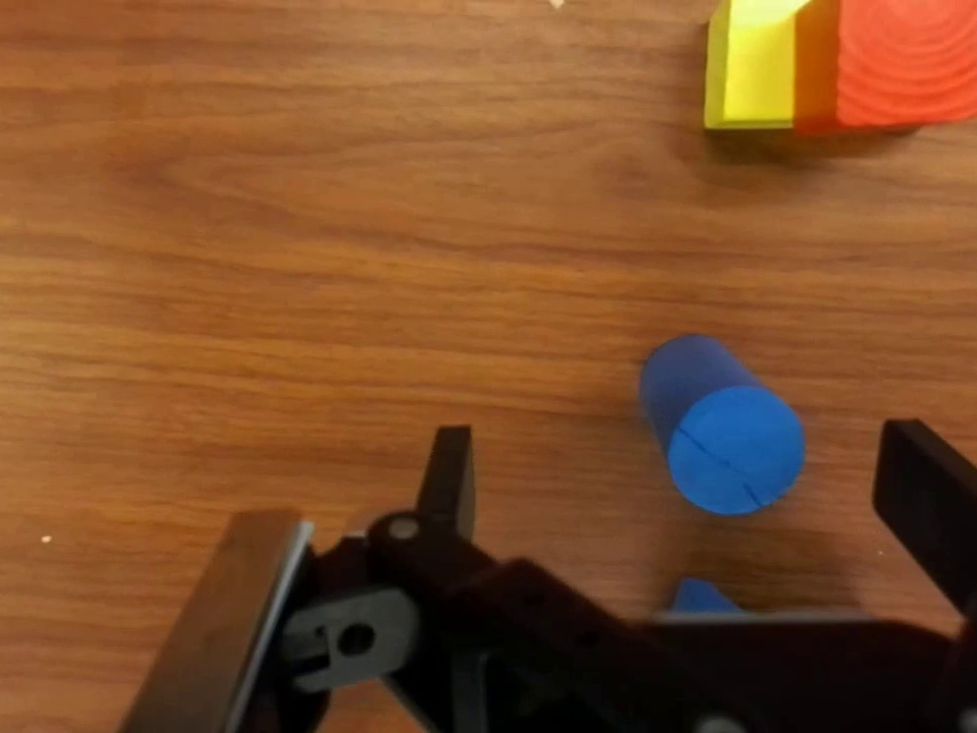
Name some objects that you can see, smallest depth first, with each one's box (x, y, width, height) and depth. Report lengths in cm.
- blue cylinder: [639, 335, 166, 179]; 16.9 cm
- yellow block: [704, 0, 104, 129]; 18.3 cm

